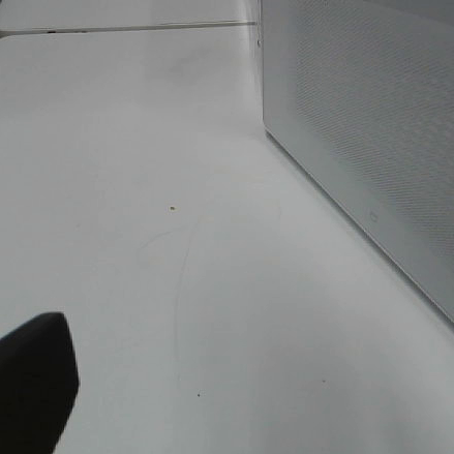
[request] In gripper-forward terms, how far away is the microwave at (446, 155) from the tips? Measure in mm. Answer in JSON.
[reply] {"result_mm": 209}
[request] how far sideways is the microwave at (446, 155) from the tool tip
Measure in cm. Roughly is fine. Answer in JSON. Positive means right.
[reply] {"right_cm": 11}
